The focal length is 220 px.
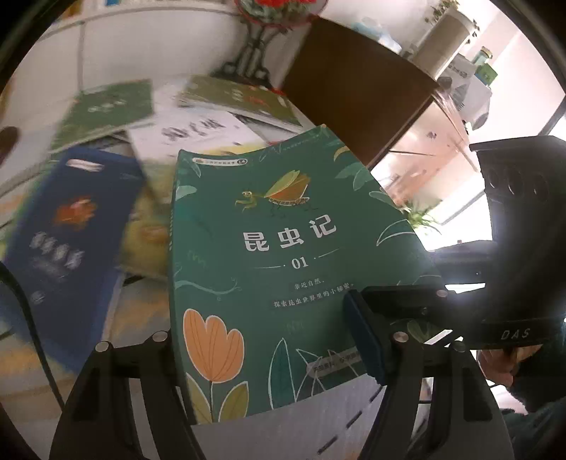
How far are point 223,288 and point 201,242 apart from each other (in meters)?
0.032

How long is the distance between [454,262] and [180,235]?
191 millimetres

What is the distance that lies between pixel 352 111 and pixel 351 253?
1.238 ft

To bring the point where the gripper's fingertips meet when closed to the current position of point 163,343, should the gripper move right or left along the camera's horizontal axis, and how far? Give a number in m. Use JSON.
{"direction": "left", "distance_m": 0.045}

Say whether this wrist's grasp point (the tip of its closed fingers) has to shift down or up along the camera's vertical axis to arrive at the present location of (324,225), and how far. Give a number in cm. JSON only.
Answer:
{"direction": "up", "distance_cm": 4.2}

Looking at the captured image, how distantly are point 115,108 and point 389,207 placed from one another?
1.268ft

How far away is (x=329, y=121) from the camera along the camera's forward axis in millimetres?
438

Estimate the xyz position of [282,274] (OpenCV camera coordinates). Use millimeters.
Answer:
(1, 23, 127)

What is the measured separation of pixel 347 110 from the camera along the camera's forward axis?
0.391 m

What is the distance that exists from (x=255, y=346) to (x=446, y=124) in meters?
0.643

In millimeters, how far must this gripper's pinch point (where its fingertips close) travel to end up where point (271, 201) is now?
71

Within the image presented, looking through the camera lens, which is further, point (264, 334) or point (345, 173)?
point (345, 173)

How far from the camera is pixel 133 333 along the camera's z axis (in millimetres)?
130

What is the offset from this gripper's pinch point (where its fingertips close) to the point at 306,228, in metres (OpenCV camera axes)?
(0.018, -0.040, 0.022)

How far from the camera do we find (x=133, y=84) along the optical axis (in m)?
0.269

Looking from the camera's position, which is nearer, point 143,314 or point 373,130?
point 143,314

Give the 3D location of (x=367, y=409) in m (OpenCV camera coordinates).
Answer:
(0.093, 0.187, 0.164)

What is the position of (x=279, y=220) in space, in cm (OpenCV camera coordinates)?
(-0.1, -1.1, 15.6)

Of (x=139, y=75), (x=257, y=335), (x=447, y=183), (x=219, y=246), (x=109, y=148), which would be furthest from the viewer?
(x=447, y=183)

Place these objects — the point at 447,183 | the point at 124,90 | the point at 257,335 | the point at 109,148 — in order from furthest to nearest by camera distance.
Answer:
the point at 447,183
the point at 124,90
the point at 109,148
the point at 257,335

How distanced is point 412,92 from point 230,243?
0.390 m

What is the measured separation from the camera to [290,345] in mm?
98

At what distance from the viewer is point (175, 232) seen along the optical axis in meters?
0.117

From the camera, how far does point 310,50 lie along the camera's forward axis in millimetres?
392

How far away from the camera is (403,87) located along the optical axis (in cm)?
27.5

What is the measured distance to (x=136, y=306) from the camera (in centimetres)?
14.1
